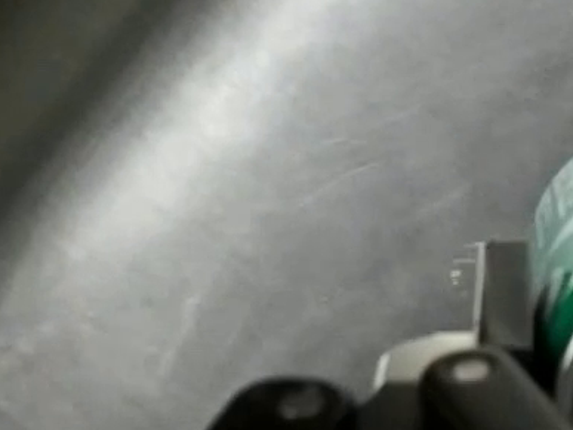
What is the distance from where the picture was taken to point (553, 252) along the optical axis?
0.158 m

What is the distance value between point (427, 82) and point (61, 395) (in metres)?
0.134

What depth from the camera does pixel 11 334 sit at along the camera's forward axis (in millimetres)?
309

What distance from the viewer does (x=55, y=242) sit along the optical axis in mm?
297

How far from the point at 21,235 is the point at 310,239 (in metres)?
0.076

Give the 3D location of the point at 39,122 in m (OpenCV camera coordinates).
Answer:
(-0.059, -0.023, 0.286)

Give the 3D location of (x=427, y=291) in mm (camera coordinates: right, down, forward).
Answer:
(35, 19, 268)

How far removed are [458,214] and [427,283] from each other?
2.0 centimetres

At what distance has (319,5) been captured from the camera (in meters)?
0.255

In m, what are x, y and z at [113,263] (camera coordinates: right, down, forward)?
(-0.043, 0.012, 0.294)

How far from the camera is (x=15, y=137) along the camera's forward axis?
0.948 feet

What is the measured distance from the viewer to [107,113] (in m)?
0.280

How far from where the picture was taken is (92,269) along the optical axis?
0.296 m

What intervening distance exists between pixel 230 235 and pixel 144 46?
0.050 metres

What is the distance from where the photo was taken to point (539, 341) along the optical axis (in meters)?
0.143

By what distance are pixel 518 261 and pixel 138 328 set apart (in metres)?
0.163

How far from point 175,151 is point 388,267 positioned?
0.195 feet

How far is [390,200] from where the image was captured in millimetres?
265

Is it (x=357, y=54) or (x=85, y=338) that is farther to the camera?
(x=85, y=338)

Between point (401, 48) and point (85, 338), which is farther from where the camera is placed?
point (85, 338)
